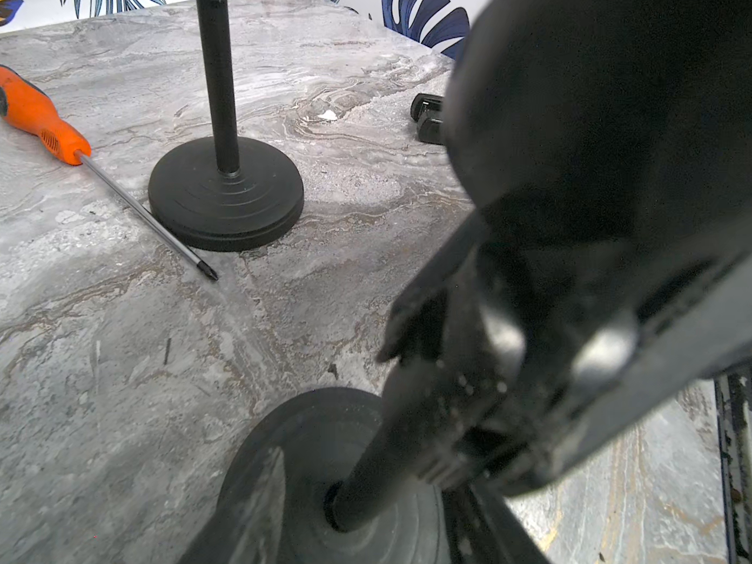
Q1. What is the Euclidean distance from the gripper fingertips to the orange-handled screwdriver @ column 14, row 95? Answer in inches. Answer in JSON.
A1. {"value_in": 13.8}

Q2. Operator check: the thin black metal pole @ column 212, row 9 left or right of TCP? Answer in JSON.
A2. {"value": "left"}

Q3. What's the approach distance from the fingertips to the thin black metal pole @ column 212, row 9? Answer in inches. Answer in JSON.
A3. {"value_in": 6.5}

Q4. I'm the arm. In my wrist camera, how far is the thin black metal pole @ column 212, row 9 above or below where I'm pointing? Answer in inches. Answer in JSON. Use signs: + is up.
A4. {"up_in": 4.5}

